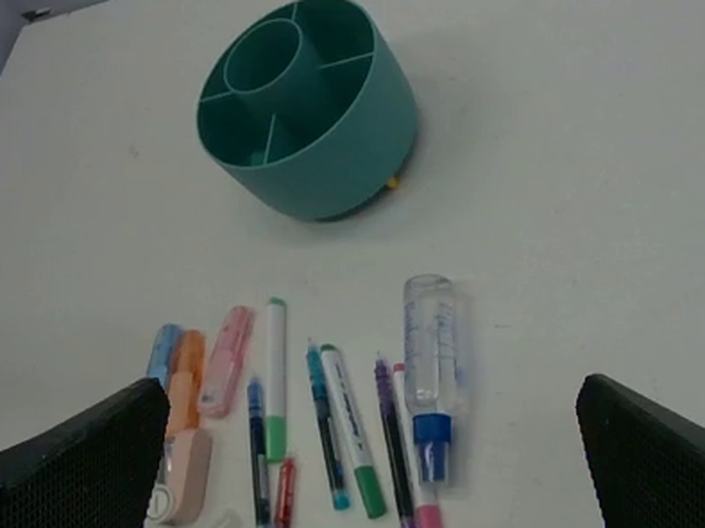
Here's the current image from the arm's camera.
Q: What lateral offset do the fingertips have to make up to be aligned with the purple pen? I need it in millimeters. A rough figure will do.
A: Something like 9 millimetres right.
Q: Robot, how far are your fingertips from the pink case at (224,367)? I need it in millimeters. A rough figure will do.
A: Close to 383 millimetres.
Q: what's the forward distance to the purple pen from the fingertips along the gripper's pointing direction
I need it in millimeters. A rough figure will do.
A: 139 millimetres along the approach axis.
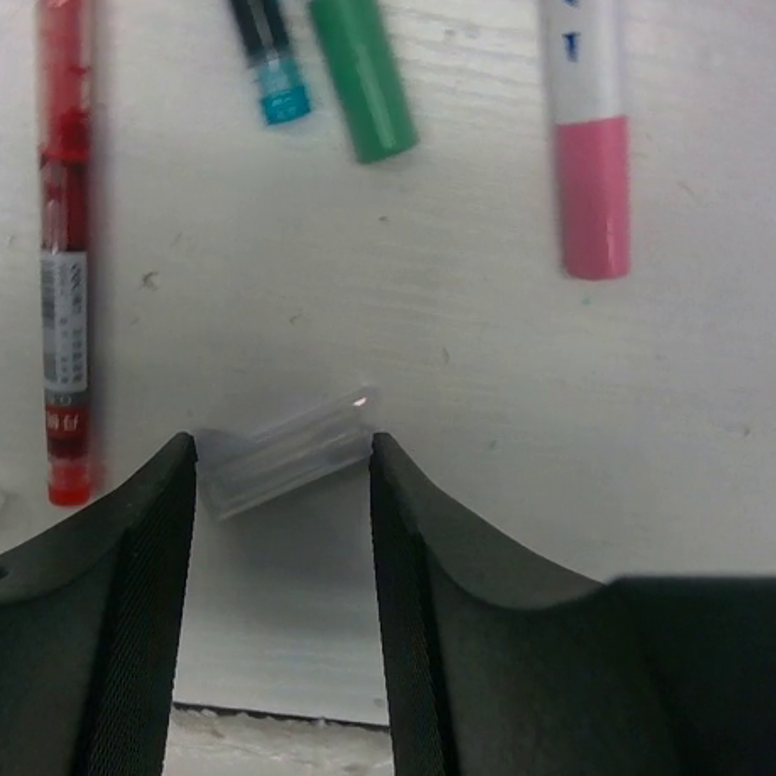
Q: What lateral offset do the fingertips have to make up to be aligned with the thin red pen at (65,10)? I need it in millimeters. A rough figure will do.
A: Something like 37 millimetres left.
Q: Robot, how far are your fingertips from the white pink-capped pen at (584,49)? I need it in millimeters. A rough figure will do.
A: Close to 104 millimetres.
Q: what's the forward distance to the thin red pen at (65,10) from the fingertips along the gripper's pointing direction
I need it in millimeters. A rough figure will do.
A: 48 millimetres along the approach axis.
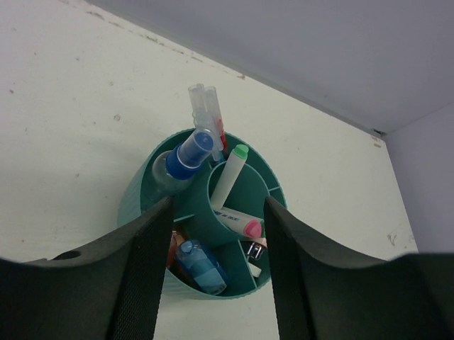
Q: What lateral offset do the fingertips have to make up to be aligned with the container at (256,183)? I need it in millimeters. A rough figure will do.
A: Something like 30 millimetres right.
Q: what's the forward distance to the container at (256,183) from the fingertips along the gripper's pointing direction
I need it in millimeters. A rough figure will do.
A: 70 millimetres along the approach axis.
